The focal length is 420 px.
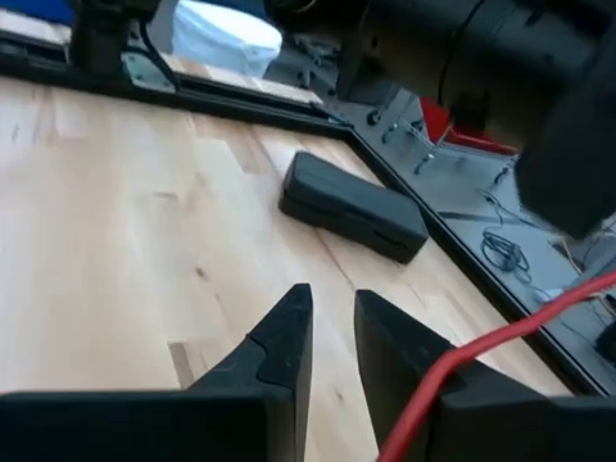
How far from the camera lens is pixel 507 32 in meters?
0.152

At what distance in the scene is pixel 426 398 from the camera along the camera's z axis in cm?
6.4

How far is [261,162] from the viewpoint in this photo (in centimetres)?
48.8

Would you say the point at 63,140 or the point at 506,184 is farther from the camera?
the point at 506,184

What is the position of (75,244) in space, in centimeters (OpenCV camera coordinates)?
(-16.1, 0.9, 28.1)

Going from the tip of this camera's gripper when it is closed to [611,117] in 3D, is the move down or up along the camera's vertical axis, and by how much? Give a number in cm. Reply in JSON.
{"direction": "up", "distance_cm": 4.2}

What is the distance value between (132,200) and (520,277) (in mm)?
2442

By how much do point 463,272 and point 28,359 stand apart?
43.4 cm

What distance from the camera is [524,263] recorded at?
8.358 ft

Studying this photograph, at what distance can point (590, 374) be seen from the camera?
400 millimetres

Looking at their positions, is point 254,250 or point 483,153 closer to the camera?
point 254,250

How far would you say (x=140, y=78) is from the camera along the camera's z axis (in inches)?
18.45

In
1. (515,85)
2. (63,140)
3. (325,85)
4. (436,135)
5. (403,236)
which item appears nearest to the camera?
(515,85)

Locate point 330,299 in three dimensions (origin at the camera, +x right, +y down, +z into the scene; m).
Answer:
(0.019, 0.058, 0.354)

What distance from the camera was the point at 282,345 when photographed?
7.2 cm

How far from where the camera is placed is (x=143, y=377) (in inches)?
9.08

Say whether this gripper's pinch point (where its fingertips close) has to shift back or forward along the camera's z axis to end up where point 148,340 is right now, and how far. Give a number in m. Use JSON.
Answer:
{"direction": "forward", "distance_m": 0.141}

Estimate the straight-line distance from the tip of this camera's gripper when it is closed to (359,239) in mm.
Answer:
329

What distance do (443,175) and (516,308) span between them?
2.894m

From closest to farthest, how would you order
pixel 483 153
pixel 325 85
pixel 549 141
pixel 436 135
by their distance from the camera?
pixel 549 141, pixel 436 135, pixel 483 153, pixel 325 85

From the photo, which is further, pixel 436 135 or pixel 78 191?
pixel 436 135

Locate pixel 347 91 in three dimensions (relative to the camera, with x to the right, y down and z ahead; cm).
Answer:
(2.0, -7.2, 21.7)

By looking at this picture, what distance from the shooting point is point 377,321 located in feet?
0.281

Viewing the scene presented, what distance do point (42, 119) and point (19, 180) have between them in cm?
9.7

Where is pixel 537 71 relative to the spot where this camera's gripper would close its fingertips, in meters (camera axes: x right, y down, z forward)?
(0.073, -0.075, 0.038)

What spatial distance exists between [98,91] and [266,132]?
207mm

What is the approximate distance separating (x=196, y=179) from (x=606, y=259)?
2.704 meters
